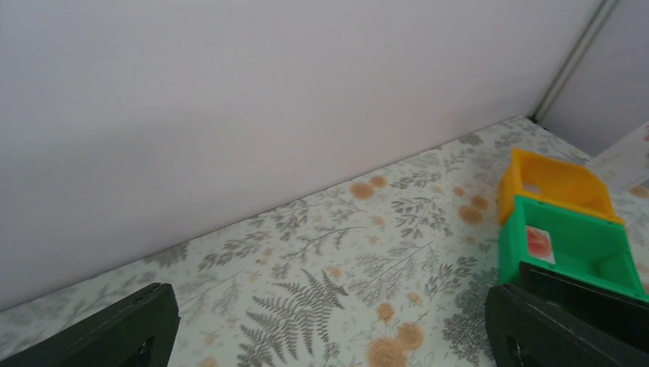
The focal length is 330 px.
Q: Compute the depth of the point at 409,263 in camera coordinates. Answer in cm. Reply in plain English.
A: As far as I can tell, the point at 409,263 is 46.5 centimetres from the camera.
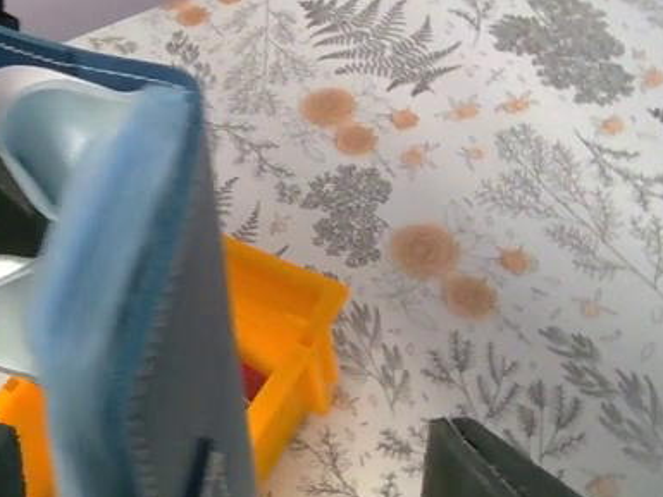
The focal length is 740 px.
Q: Compute the depth of the point at 12,478 in camera coordinates. Answer in cm. Reply in plain English.
A: As far as I can tell, the point at 12,478 is 7.5 centimetres from the camera.
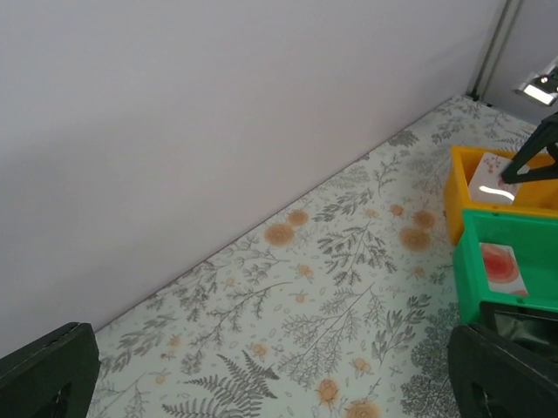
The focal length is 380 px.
Q: Compute the depth of the point at 105,300 in camera coordinates. Answer in cm. Reply in plain English.
A: As far as I can tell, the point at 105,300 is 41.5 centimetres from the camera.
